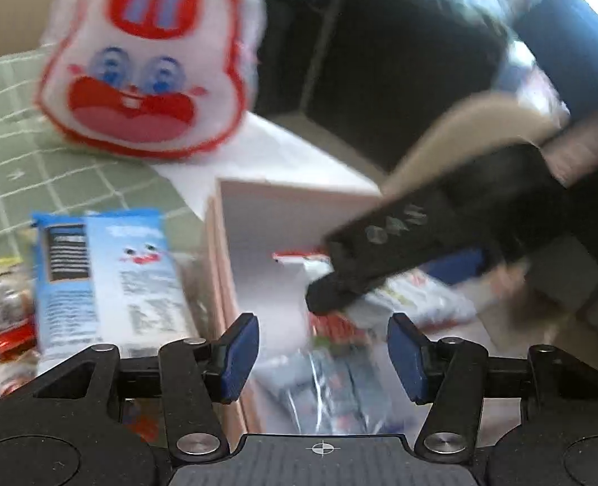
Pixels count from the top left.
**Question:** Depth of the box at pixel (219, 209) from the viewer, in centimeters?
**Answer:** ~25.2 cm

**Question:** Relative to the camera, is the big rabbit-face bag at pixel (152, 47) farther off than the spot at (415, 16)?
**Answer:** No

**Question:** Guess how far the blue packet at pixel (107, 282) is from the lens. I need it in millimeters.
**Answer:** ~209 mm

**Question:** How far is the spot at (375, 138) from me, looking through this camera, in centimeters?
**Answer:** ~217.0 cm

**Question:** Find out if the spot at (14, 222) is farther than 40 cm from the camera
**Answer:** No

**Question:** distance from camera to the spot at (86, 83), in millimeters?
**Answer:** ~313 mm

